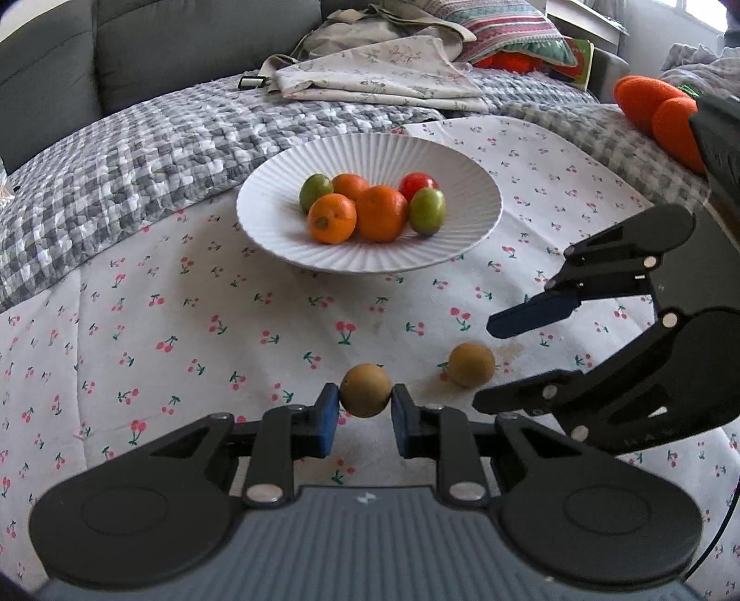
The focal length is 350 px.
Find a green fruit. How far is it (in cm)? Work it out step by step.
Position in the image: (317, 186)
Opposite edges: (299, 202), (329, 178)
Size in the image = √((329 - 299)² + (202 - 178)²) = 38 px
Real size ≈ 3.0 cm
Distance from the camera = focal length · real size / size in the image = 350 · 3.0 / 38 = 27.6 cm
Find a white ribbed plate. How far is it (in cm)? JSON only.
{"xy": [268, 211], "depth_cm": 25.6}
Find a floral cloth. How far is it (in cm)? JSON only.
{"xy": [181, 324], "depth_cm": 22.2}
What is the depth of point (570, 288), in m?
0.168
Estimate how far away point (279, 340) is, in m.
0.211
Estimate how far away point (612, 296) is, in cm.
15.1
